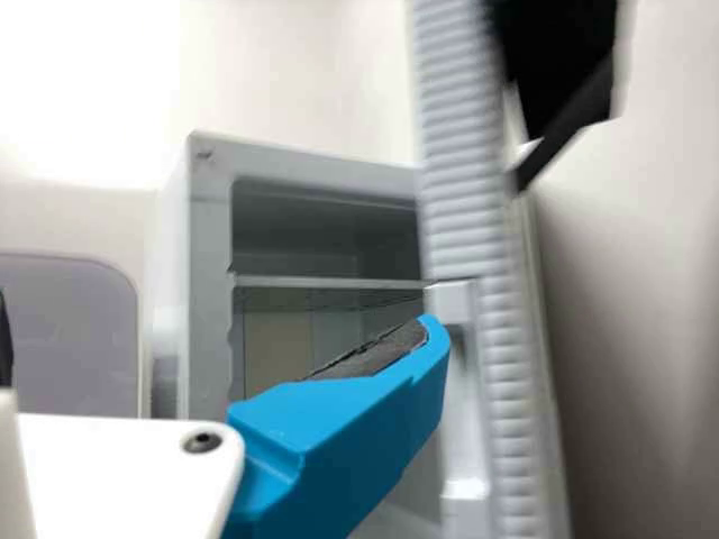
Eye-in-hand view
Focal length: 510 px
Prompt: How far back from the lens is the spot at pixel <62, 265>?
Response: About 328 millimeters from the camera.

